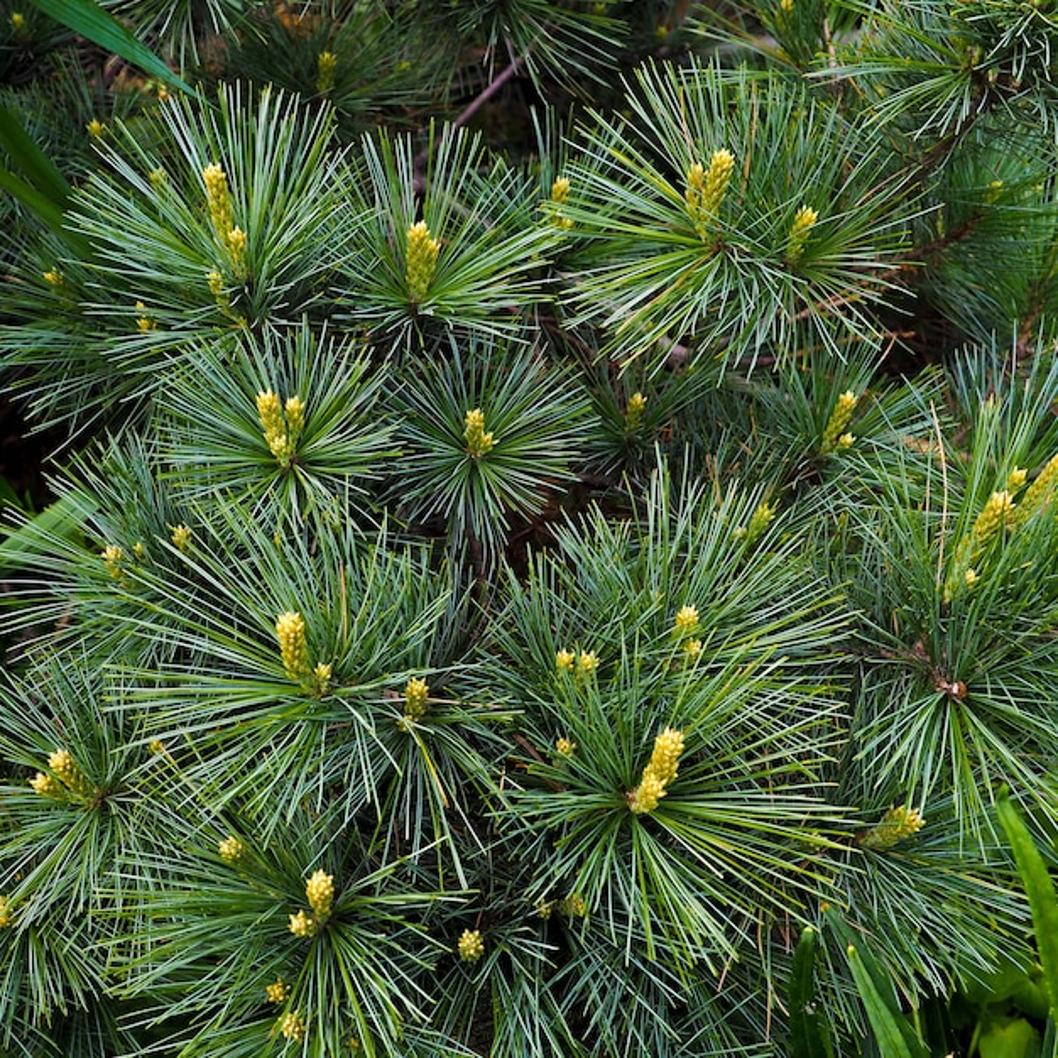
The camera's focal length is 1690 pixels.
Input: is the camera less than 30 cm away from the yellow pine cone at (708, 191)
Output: no
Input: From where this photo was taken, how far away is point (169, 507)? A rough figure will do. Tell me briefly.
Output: In camera coordinates, point (169, 507) has a depth of 74 cm.
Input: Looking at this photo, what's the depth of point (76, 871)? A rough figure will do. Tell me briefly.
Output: Point (76, 871) has a depth from the camera of 69 cm.
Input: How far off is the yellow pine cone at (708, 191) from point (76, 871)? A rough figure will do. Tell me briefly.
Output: Point (76, 871) and the yellow pine cone at (708, 191) sit about 38 cm from each other.
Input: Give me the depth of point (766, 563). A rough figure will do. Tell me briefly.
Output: In this image, the depth of point (766, 563) is roughly 69 cm.
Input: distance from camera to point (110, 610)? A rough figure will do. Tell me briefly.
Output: Point (110, 610) appears at a camera distance of 73 cm.
